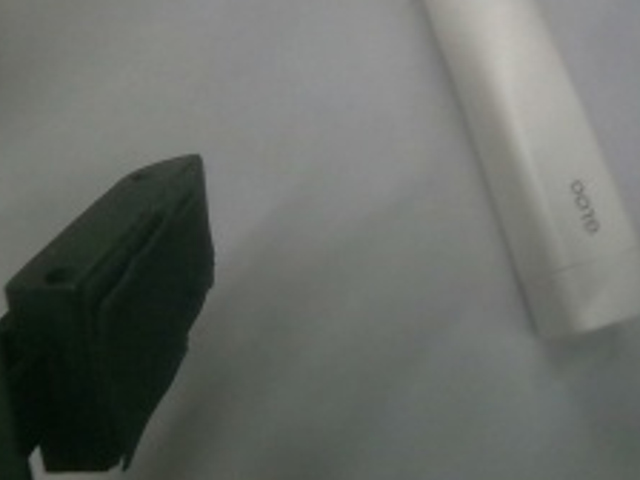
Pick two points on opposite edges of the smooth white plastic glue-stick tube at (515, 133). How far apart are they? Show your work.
Physical size ≈ 2.2 cm
Opposite edges: (479, 149), (578, 106)
Size in pixels = sqrt((578 - 479)^2 + (149 - 106)^2) = 108 px
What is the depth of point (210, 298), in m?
0.120
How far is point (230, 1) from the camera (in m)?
0.146
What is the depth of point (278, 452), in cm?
11.2
